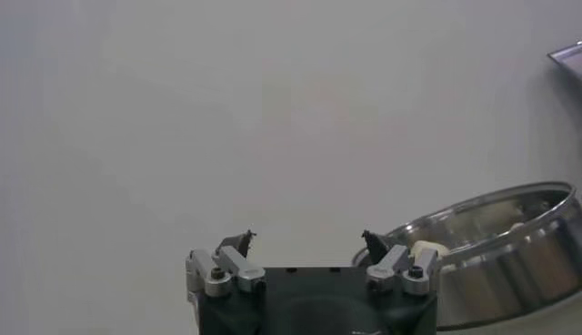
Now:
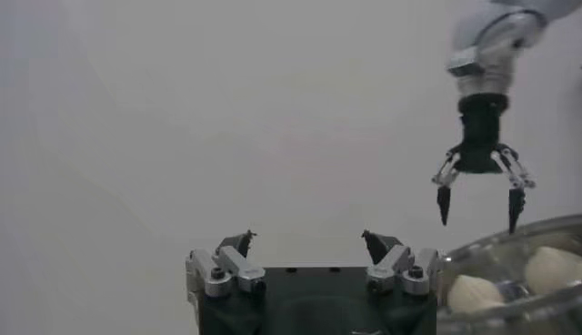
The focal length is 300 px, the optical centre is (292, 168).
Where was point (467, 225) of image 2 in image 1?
[434, 201]
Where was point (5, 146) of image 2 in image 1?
out of view
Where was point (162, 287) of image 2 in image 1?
[138, 253]
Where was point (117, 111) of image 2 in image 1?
[93, 77]
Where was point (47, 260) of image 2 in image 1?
[20, 225]
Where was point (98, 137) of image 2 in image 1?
[73, 103]
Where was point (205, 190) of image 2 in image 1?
[183, 160]
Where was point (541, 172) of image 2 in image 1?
[505, 154]
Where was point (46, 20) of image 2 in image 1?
out of view
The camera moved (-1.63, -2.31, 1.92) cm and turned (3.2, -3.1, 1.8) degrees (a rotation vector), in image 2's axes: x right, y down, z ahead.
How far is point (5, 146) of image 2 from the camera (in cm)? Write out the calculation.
Match in image 1: out of view, so can't triangulate
Depth: about 69.9 cm
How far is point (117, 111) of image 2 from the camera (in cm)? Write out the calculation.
Match in image 1: (93, 77)
Lens distortion: small
With the camera's turn undone = (93, 77) rotated by (-3.2, 3.1, -1.8) degrees = (116, 103)
Parallax in y = 103 - 111 = -8 px, too small to triangulate
Depth: about 74.4 cm
